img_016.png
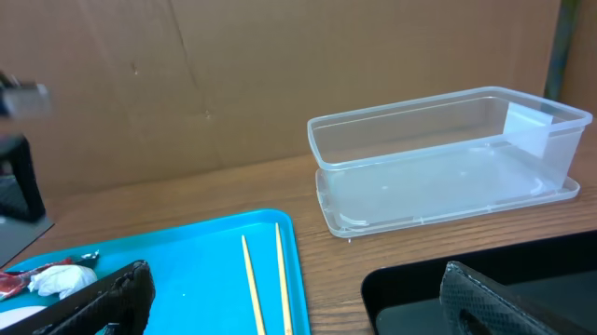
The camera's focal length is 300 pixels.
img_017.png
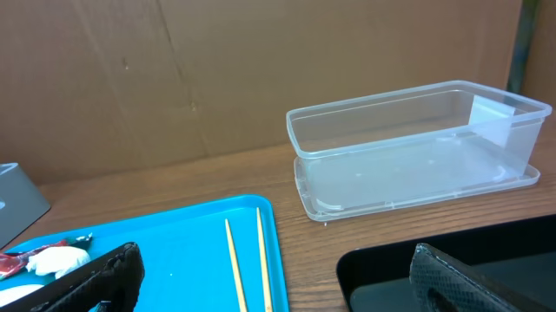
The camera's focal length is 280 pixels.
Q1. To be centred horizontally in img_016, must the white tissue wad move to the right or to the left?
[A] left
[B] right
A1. B

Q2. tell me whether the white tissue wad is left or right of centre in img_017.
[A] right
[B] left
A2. B

